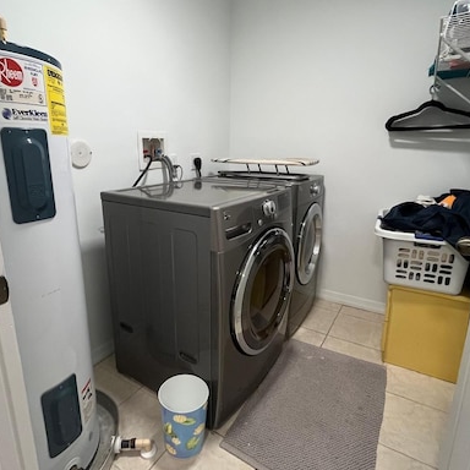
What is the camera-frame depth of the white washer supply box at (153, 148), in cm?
189.1
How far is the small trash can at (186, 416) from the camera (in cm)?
119.9
